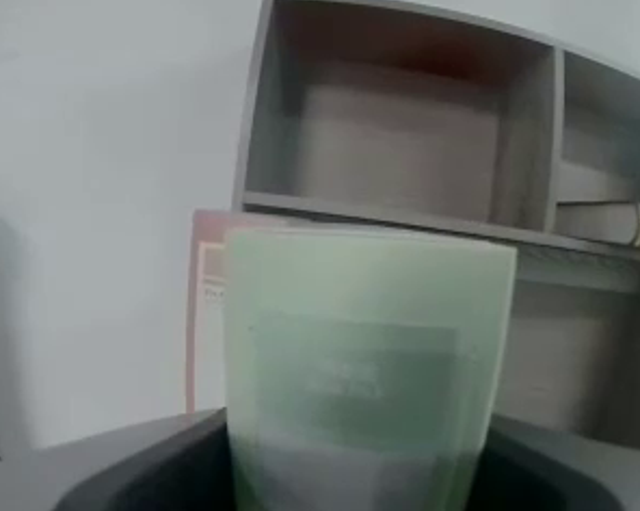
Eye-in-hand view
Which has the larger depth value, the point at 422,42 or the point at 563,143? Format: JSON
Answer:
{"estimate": "point at 563,143"}
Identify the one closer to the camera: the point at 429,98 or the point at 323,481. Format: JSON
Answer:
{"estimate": "point at 323,481"}
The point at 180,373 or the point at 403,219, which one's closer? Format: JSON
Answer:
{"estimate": "point at 403,219"}
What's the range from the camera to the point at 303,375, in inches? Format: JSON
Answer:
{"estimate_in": 2.4}
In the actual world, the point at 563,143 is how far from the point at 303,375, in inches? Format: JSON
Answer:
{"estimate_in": 20.4}
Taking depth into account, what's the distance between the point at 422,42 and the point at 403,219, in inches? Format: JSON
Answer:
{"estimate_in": 8.5}
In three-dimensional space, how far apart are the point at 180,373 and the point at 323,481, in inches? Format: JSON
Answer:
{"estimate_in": 19.5}
